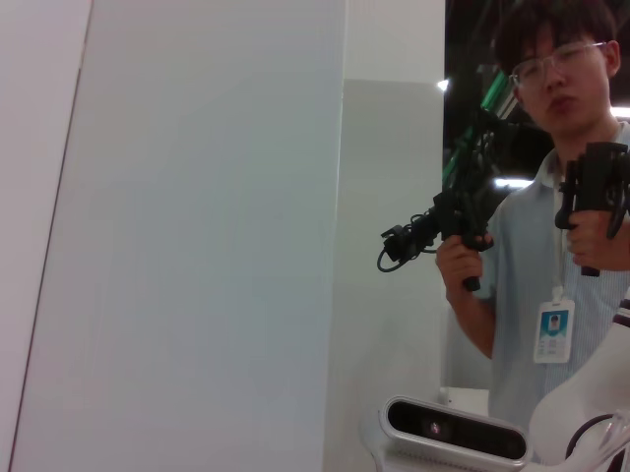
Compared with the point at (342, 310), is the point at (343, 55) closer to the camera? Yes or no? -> yes
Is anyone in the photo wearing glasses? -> Yes, the young man on the right is wearing glasses.
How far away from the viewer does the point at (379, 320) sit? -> around 1913 mm
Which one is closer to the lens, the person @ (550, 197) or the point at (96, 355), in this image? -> the point at (96, 355)
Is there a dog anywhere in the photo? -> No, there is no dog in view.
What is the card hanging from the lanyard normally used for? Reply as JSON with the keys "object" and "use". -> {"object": "ID badge", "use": "showing who the wearer is"}
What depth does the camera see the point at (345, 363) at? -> around 1856 mm
